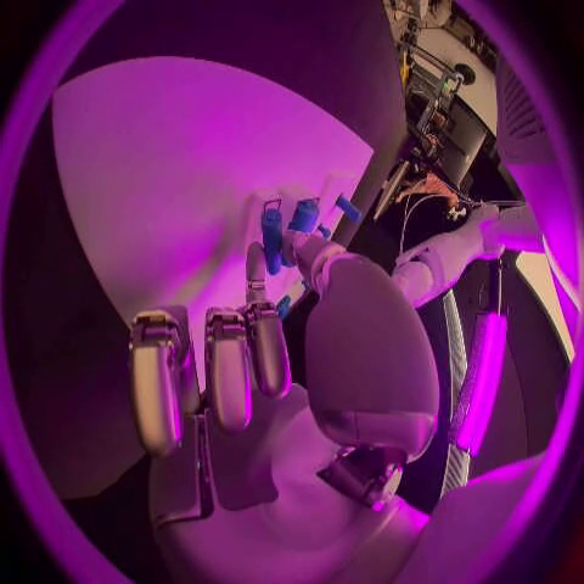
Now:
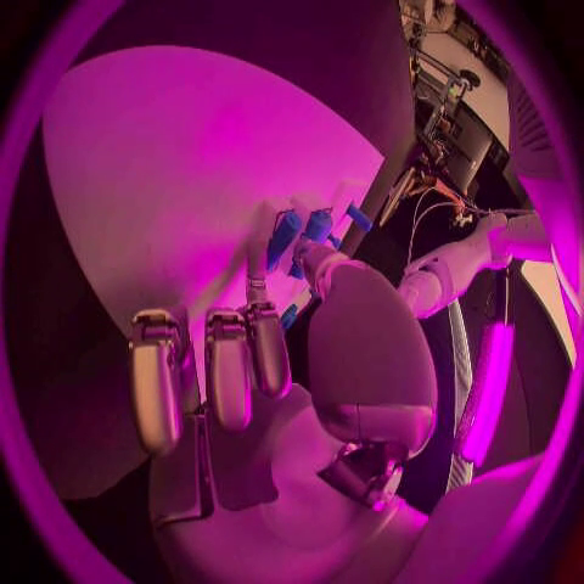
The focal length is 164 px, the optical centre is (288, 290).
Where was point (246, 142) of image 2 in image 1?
[235, 140]
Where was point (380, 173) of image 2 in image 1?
[370, 166]
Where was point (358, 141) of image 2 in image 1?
[345, 135]
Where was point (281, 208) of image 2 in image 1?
[268, 199]
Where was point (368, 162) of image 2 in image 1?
[357, 155]
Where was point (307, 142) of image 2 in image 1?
[293, 138]
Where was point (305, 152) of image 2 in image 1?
[292, 147]
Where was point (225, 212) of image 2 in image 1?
[217, 204]
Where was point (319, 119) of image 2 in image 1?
[305, 116]
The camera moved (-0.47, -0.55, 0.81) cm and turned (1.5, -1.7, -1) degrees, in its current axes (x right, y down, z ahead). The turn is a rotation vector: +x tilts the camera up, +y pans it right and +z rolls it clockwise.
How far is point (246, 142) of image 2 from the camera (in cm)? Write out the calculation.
Same point in image 1: (235, 140)
Lens distortion: too large to triangulate
Depth ~ 7.1 cm
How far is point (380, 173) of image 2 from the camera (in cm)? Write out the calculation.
Same point in image 1: (370, 166)
Lens distortion: too large to triangulate
Depth ~ 28.4 cm
